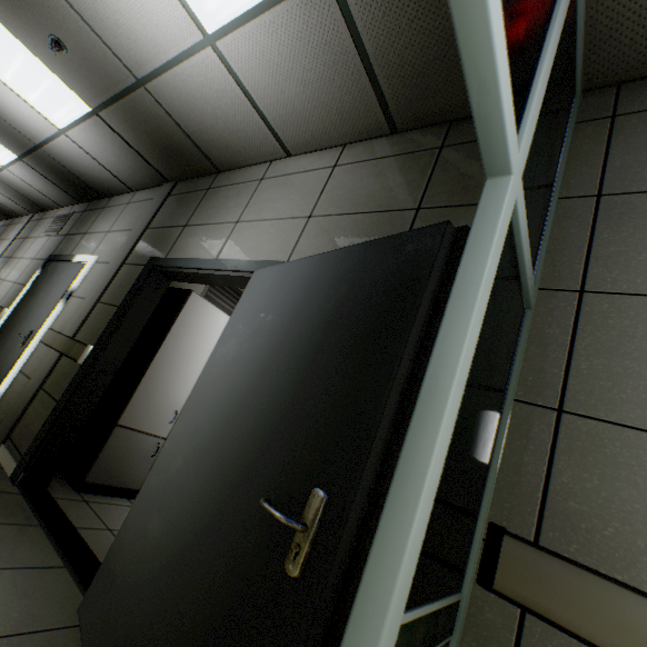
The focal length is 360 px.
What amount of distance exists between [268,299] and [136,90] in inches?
102

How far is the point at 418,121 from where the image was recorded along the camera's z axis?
7.62 ft

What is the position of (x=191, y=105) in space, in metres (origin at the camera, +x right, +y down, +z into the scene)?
(-1.12, -1.85, 2.94)

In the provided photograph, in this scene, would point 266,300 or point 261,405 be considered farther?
point 266,300

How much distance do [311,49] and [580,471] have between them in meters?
2.53

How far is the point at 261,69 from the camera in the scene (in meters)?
2.40

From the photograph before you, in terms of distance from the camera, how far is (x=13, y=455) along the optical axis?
3038mm

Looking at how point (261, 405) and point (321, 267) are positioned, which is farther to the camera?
point (321, 267)

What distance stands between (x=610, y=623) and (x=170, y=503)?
1596 mm

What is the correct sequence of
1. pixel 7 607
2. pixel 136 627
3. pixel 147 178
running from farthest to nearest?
pixel 147 178
pixel 7 607
pixel 136 627

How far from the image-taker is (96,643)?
4.90 feet

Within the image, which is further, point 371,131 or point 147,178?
point 147,178

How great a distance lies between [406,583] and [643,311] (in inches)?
49.7

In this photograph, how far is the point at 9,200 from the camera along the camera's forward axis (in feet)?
25.1

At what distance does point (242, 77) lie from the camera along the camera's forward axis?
2.51 metres

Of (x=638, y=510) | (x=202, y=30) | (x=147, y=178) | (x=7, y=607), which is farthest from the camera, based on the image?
(x=147, y=178)

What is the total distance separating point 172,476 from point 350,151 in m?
2.44

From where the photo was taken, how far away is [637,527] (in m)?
1.05

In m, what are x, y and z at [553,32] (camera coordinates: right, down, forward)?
(0.71, -0.90, 1.10)

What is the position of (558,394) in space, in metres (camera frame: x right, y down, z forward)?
(0.83, 0.25, 1.29)

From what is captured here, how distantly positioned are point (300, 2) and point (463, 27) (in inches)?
70.8

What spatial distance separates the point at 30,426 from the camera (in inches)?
123

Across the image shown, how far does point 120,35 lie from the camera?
2566 mm
